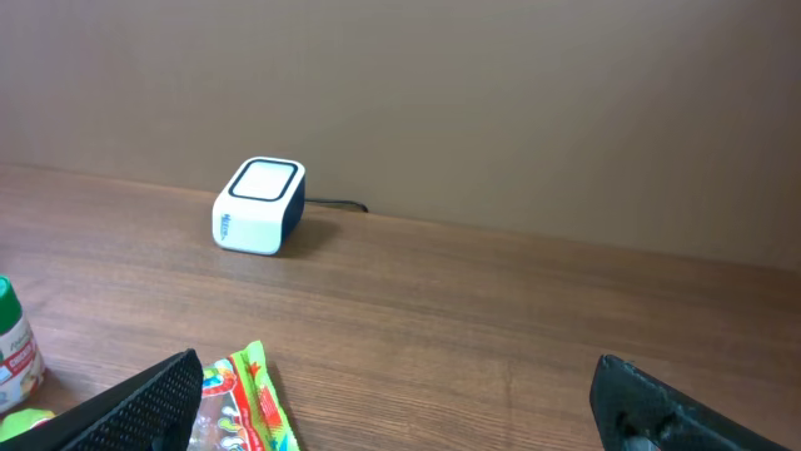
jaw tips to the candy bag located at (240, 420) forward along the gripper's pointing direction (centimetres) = 11.0
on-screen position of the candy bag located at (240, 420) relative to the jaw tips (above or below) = below
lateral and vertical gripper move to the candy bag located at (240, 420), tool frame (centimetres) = left 10.0; down 15.0
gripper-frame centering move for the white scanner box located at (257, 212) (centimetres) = left 17.0; down 11.8
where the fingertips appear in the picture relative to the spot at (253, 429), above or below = above
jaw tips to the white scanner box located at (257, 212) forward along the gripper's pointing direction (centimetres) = 37.4
